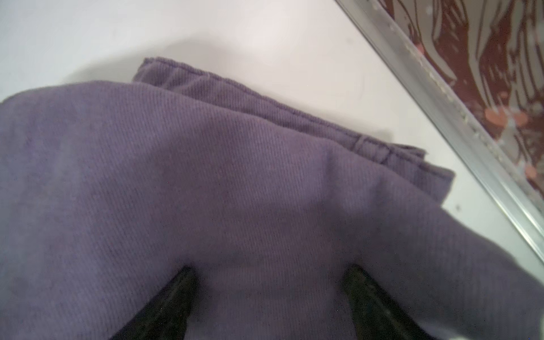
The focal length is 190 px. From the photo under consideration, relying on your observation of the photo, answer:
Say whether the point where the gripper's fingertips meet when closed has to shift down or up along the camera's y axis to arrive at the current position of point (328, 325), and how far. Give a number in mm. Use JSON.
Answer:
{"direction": "down", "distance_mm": 21}

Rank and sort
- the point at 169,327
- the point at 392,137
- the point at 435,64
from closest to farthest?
1. the point at 169,327
2. the point at 392,137
3. the point at 435,64

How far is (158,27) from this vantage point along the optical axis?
0.126 meters

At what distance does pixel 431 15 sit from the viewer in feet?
0.499

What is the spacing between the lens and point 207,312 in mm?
92

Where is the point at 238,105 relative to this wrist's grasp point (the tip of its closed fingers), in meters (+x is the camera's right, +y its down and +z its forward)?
(-0.019, -0.084, 0.015)

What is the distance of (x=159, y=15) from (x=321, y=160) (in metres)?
0.138

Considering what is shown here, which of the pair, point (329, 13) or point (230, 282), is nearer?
point (230, 282)

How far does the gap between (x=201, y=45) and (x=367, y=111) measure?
0.113m

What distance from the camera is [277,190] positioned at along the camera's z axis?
3.52 inches

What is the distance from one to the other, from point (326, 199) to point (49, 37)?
0.656 ft

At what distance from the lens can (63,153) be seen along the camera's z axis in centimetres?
8.8

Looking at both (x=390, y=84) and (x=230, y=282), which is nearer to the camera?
(x=230, y=282)

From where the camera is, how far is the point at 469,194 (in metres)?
0.110

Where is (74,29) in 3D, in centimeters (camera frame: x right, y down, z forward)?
(-13.0, -8.6, 12.6)

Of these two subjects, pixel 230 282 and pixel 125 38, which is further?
pixel 125 38

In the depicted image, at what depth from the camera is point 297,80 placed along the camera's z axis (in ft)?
0.394

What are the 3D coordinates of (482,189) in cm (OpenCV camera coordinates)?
(12.3, 1.2, 11.0)

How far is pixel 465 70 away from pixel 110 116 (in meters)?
0.245

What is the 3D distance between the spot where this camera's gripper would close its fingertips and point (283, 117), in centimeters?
7.9

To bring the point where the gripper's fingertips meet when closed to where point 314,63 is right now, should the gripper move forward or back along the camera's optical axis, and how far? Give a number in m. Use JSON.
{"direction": "forward", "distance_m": 0.026}

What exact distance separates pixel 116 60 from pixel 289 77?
11.2cm

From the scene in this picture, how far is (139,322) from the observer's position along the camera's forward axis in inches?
2.43

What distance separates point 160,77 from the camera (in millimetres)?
109

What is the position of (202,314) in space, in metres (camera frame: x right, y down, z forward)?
(-0.033, 0.066, 0.092)

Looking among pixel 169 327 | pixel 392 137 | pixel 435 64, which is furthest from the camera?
pixel 435 64
